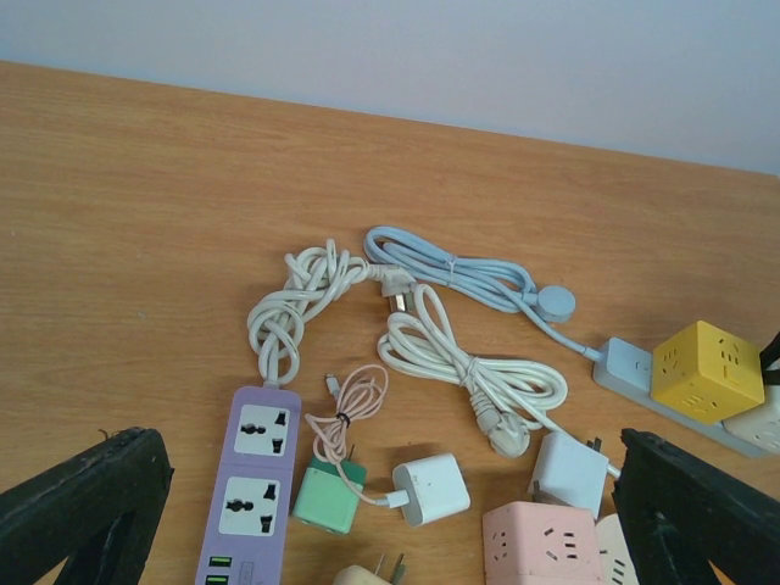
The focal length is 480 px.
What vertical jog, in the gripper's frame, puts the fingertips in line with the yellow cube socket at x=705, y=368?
down by 15.4 cm
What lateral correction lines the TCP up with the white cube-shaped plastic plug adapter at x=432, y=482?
right by 2.9 cm
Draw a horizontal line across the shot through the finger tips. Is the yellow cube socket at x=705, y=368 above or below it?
above
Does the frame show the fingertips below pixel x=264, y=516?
no
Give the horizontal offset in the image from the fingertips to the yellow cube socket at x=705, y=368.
right by 25.5 cm
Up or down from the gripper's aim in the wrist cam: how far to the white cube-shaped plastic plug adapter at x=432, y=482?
down by 19.8 cm
